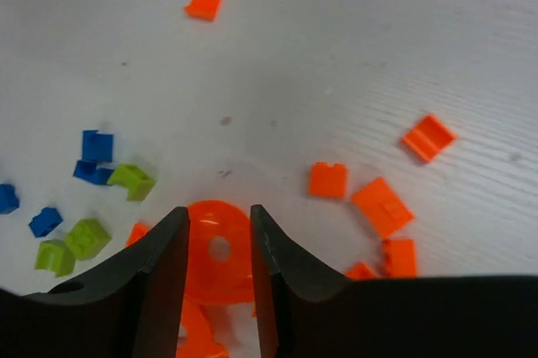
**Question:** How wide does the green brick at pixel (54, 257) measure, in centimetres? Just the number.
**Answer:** 2.0

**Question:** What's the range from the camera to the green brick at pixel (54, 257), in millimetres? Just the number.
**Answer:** 206

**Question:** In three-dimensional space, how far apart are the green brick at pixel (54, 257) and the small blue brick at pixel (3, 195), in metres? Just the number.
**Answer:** 0.053

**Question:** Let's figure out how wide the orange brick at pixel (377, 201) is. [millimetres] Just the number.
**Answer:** 22

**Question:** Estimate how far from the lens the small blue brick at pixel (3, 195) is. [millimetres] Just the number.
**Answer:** 222

